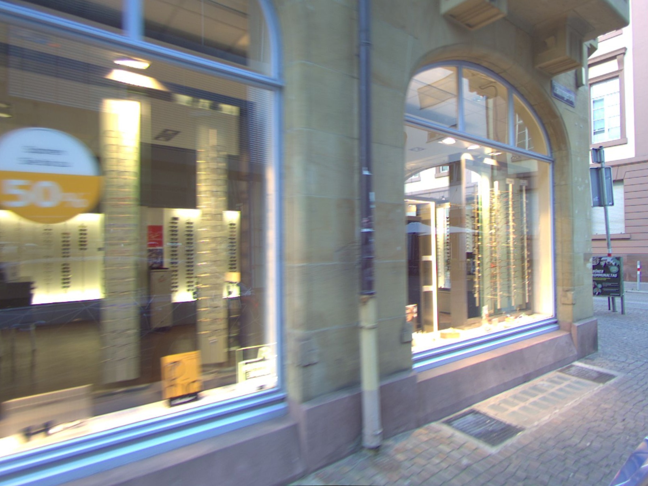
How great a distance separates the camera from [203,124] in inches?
112

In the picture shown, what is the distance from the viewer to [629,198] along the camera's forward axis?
16.0m

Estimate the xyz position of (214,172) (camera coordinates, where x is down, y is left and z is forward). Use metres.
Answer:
(-0.48, 0.77, 2.88)

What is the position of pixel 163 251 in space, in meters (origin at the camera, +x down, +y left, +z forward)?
(0.15, 3.07, 7.80)

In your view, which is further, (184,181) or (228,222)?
(184,181)

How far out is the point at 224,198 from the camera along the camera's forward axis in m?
2.93

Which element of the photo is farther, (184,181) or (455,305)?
(455,305)

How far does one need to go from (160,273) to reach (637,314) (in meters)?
9.72

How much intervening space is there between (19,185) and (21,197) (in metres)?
0.06

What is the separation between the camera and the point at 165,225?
7.97 meters

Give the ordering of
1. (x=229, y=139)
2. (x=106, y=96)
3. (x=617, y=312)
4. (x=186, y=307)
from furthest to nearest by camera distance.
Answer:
(x=617, y=312) → (x=186, y=307) → (x=229, y=139) → (x=106, y=96)

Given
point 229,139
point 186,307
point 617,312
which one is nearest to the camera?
point 229,139

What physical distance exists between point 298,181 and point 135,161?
1052 mm

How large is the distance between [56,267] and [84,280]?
1.91ft

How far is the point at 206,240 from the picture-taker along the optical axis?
2844 mm

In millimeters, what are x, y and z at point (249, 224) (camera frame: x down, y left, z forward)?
(-134, 546, 2951)

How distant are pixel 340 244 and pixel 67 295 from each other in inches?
316

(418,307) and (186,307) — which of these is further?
(418,307)

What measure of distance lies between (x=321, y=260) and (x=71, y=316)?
308 inches

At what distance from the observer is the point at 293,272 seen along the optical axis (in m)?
2.73

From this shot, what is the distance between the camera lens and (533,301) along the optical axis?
548cm

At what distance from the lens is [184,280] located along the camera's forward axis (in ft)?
26.8

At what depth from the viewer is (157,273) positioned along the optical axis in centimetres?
734
